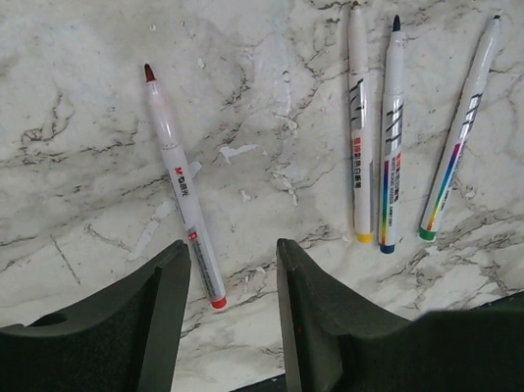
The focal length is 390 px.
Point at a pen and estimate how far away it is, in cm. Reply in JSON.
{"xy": [475, 83], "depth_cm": 20.2}
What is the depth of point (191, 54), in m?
0.164
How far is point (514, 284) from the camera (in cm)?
30.9
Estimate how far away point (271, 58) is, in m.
0.174
